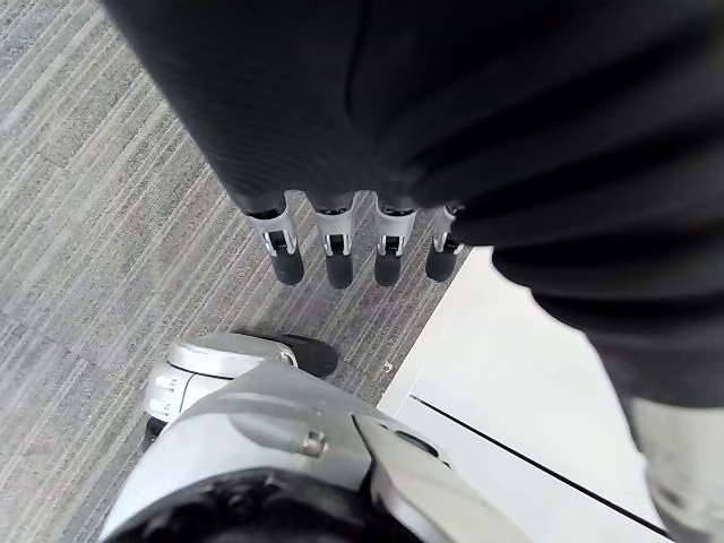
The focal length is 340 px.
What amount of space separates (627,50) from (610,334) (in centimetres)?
5.2

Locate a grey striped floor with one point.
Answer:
(101,204)

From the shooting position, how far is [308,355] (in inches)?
22.24

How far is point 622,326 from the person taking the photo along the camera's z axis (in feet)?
0.230

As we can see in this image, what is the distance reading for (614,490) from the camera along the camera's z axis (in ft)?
0.762

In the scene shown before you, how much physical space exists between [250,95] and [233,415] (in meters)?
0.095

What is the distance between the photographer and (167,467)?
0.099 metres

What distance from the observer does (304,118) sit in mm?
70

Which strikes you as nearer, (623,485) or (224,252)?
(623,485)

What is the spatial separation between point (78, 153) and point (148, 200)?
0.122 meters

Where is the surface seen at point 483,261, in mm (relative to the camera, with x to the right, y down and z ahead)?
(184, -32, 572)

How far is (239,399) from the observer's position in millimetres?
122

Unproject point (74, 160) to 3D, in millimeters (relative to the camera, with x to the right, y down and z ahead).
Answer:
(-469, -189, 536)

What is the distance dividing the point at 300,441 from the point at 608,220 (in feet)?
0.315

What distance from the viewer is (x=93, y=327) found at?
531mm

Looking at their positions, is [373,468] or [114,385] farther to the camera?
[114,385]

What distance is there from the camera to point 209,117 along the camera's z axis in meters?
0.072

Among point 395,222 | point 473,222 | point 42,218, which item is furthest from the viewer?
point 42,218
